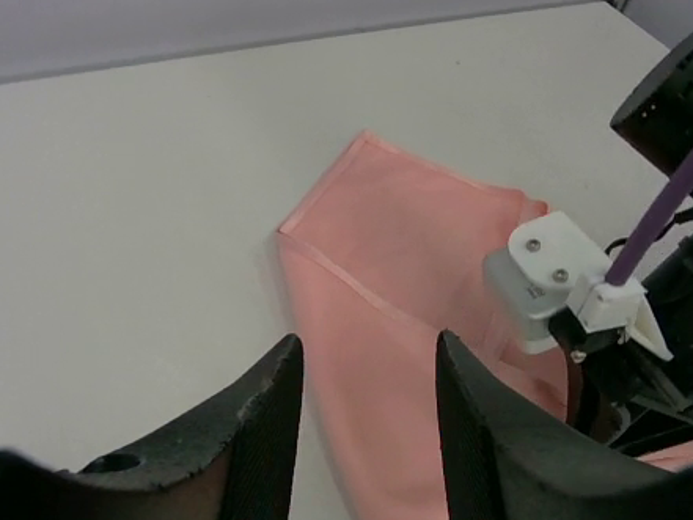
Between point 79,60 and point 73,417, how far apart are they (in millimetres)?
350

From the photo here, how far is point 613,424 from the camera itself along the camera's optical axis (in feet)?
0.978

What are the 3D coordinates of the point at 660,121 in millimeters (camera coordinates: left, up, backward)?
(-131, 58, -252)

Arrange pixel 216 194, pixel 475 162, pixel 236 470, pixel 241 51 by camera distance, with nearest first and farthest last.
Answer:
pixel 236 470 < pixel 216 194 < pixel 475 162 < pixel 241 51

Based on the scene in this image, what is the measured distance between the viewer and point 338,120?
55.4 cm

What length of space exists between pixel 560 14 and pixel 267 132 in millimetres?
444

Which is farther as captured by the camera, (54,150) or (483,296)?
(54,150)

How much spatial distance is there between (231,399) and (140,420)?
10.73 inches

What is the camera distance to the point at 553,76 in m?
0.654

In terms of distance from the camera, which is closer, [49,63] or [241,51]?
[49,63]

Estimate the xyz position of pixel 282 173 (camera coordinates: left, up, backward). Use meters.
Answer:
(0.051, 0.069, -0.499)

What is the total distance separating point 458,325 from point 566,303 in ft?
0.631

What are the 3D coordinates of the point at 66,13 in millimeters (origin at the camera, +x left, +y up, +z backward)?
(234, 207, -524)

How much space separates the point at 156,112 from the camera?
529 millimetres

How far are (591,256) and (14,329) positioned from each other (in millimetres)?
331

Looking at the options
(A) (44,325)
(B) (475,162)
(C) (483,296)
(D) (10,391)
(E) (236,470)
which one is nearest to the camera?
(E) (236,470)

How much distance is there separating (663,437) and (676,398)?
6.5 centimetres

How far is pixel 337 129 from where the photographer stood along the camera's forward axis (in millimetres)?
544

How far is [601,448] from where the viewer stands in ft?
0.273

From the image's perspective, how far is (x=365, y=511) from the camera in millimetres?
328

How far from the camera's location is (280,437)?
0.110 m

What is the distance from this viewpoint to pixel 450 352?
0.438 feet

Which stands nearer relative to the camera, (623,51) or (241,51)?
(241,51)
